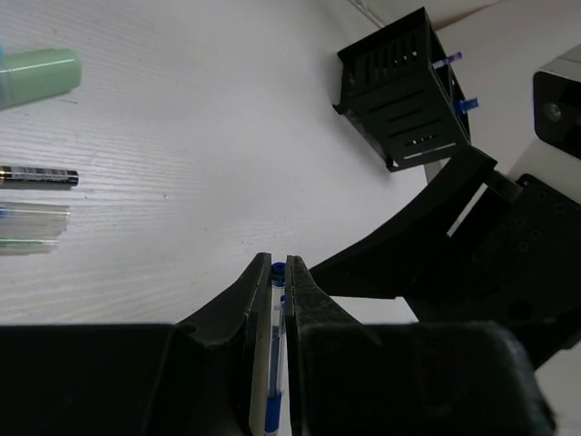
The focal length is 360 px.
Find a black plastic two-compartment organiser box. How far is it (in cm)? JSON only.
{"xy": [398, 99], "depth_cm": 45.4}
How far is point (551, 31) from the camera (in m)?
0.698
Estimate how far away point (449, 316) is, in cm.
18.2
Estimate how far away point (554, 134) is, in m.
0.166
